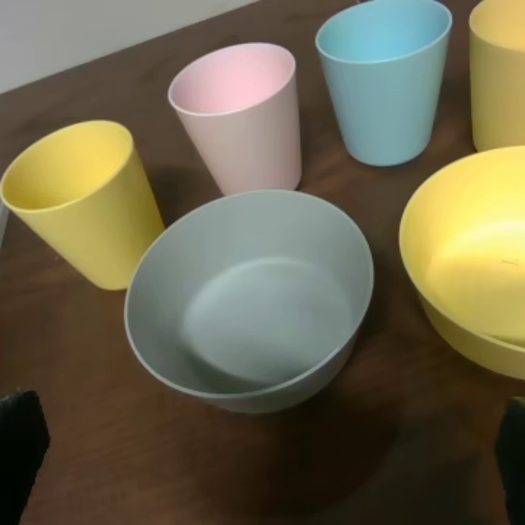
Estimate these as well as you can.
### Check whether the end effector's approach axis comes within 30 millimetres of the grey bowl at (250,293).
No

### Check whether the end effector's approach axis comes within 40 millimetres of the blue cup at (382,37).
No

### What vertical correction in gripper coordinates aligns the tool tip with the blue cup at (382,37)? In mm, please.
up by 76

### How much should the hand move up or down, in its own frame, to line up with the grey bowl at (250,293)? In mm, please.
down by 60

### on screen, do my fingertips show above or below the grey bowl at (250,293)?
Below

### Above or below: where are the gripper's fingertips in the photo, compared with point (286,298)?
Below

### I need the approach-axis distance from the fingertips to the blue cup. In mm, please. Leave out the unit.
261

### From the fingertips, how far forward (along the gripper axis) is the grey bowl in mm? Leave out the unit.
169

